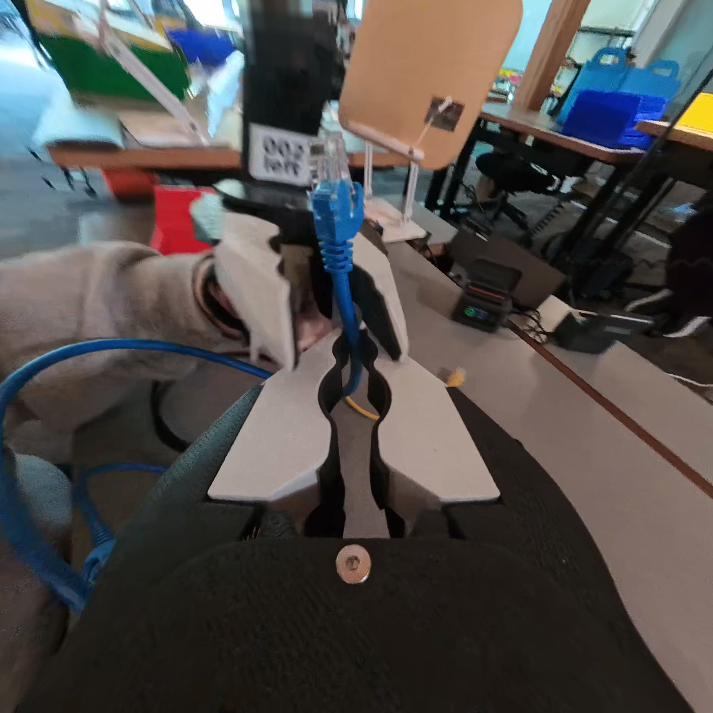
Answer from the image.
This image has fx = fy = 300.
Which is closest to the camera between the point at (350, 527) and the point at (153, 85)?
Options: the point at (350, 527) | the point at (153, 85)
the point at (350, 527)
Which is closest to the camera between the person at (111, 301) and the green light at (471, 312)?
Options: the green light | the person
the person
Which is closest to the camera between the point at (5, 13) and the point at (610, 155)?
Options: the point at (5, 13) | the point at (610, 155)
the point at (610, 155)
Which is closest to the camera between the point at (83, 256) and the point at (51, 467)?
Options: the point at (51, 467) | the point at (83, 256)
the point at (83, 256)
Estimate the camera's range to the point at (638, 365).
Options: 159 mm | 91 mm | 276 mm | 482 mm
482 mm
What distance is there between the point at (51, 467) and the green light at (471, 312)?
Options: 950 mm | 567 mm
567 mm
